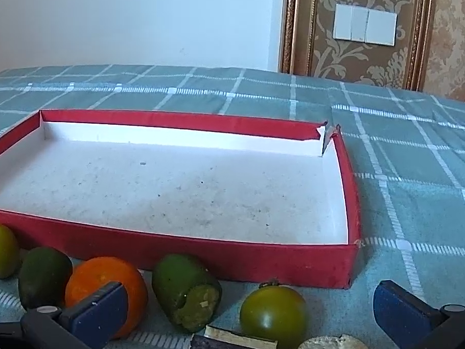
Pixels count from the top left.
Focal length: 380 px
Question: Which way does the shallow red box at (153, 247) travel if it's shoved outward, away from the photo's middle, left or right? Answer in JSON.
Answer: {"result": "left"}

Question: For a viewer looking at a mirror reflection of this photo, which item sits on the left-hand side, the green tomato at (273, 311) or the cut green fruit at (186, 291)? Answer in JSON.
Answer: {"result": "the green tomato"}

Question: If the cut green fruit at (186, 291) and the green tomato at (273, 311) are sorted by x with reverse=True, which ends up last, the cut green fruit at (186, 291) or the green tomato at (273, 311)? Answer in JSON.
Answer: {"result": "the cut green fruit"}

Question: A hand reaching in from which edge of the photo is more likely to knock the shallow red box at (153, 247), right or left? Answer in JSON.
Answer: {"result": "left"}

